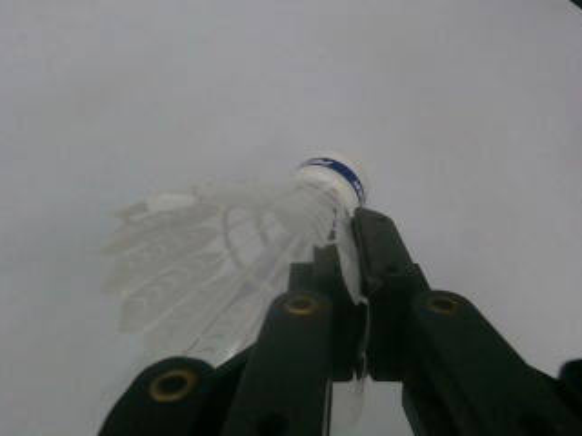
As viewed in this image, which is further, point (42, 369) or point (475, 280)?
point (475, 280)

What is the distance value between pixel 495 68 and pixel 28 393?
29.0cm

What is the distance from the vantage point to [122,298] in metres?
0.12

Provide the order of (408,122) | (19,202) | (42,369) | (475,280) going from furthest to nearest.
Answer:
(408,122) → (475,280) → (19,202) → (42,369)

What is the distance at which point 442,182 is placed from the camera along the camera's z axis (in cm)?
19.3

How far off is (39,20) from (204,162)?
0.10 meters

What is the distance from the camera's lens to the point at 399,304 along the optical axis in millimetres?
76

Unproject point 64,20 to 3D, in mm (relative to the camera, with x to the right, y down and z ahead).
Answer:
(-102, -90, 183)

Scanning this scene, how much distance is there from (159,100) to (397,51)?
0.470 feet

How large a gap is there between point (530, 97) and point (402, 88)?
95mm

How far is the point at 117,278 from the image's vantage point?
12.3cm

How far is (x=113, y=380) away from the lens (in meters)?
0.12

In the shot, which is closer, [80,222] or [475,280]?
[80,222]

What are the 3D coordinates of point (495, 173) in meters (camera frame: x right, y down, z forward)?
(0.110, -0.024, 0.206)

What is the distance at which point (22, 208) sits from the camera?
14.1 centimetres

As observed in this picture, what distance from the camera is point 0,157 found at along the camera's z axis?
0.15m

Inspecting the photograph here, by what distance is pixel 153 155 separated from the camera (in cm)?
16.2
